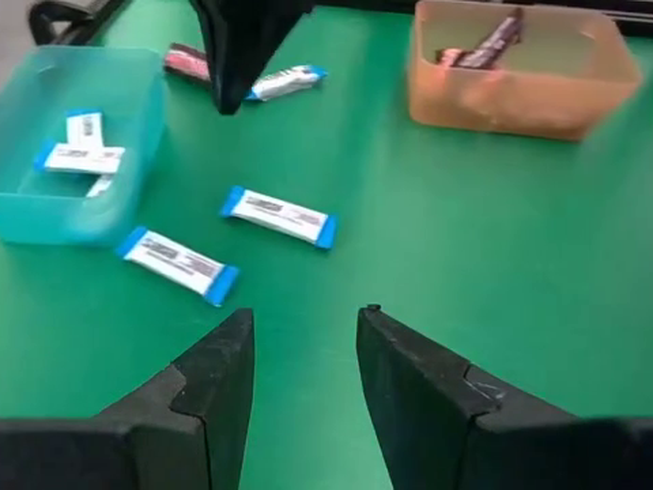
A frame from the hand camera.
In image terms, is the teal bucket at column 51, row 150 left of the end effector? Yes.
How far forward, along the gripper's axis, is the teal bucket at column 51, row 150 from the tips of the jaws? Roughly 12 in.
